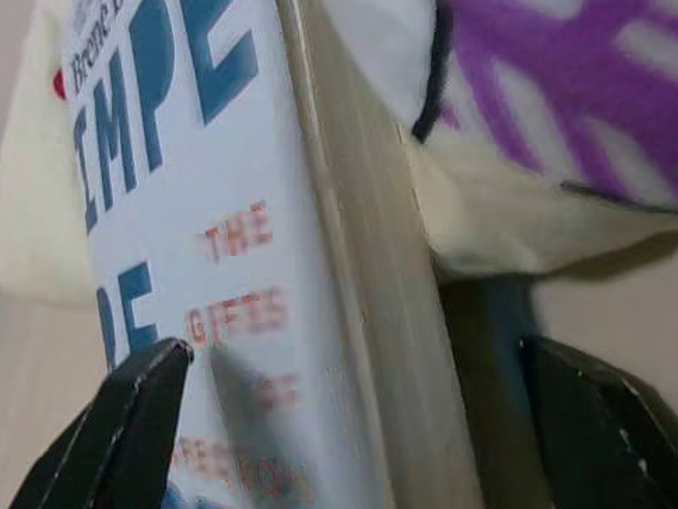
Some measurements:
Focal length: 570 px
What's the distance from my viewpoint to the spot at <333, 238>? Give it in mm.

91 mm

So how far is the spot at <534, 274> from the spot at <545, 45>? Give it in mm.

56 mm

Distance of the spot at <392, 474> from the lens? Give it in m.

0.086 m

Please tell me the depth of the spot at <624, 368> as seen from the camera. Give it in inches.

3.7 in

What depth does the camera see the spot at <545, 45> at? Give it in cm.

6.4 cm

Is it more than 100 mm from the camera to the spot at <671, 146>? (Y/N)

N

